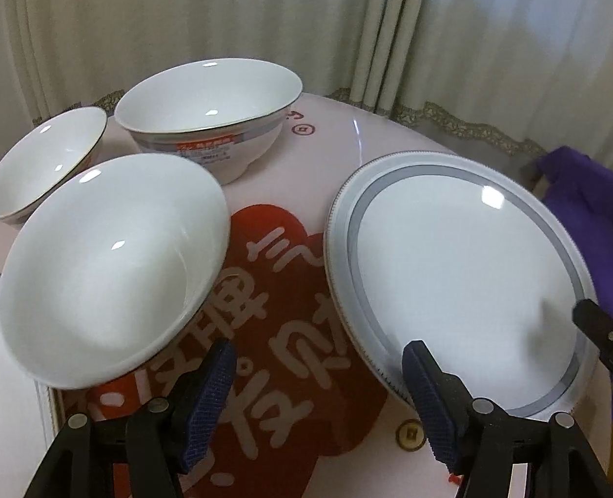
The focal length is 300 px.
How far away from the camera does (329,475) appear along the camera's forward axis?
4.57 inches

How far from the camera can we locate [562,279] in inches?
6.57

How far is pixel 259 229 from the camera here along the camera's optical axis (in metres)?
0.201

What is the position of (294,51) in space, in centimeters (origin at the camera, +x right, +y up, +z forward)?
(-3.7, 54.1, 71.8)

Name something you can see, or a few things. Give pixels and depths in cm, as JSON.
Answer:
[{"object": "grey-ringed plate", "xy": [452, 277], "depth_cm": 17.7}, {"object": "round pink table", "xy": [316, 145], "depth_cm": 26.7}]

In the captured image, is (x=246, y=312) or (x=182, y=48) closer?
(x=246, y=312)

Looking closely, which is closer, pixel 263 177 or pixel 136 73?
pixel 263 177

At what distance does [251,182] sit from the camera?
0.230m

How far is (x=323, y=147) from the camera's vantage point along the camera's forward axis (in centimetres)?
26.6

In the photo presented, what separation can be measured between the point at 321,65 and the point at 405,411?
0.855 m

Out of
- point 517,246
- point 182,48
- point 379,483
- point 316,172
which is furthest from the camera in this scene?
point 182,48

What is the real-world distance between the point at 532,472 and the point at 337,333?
122 mm

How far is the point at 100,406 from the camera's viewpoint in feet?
0.393

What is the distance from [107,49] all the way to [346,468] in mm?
1090

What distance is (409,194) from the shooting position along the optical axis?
0.204 m

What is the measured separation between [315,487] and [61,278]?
18.4 centimetres

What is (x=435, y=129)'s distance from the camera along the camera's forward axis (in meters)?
0.888

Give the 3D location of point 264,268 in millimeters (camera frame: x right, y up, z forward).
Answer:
(-25, -12, 183)
